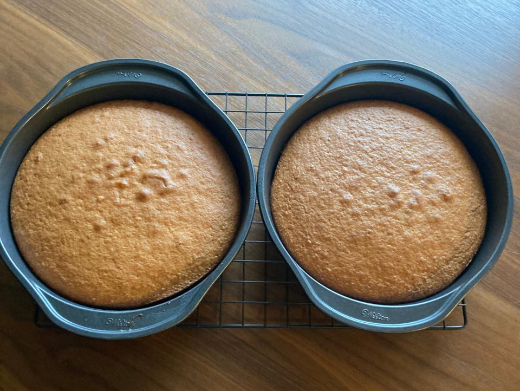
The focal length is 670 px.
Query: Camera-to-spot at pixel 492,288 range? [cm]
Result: 70.2
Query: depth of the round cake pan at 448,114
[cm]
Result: 67.5
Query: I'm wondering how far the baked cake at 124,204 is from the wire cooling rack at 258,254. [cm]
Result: 15.5
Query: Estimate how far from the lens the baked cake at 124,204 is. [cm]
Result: 62.8
